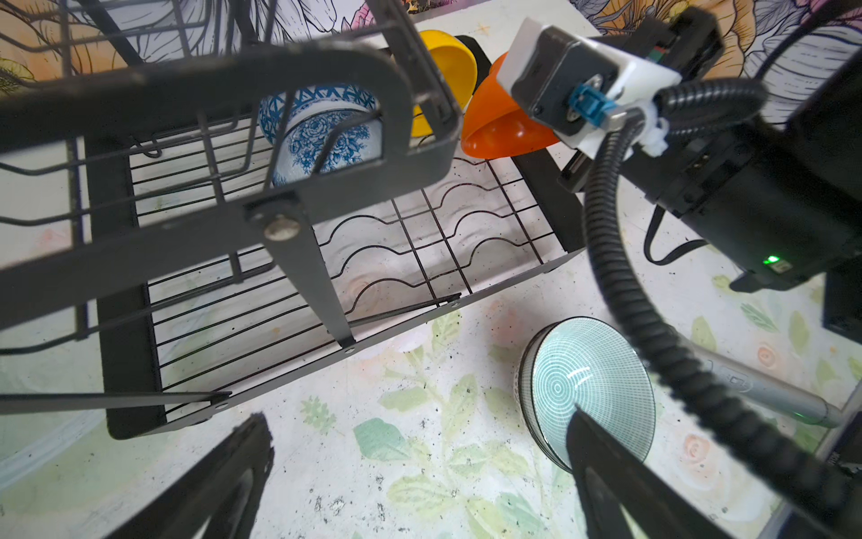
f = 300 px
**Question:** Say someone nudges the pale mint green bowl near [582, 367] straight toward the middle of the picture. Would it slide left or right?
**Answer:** left

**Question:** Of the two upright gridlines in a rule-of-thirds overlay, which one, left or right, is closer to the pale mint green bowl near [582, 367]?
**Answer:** right

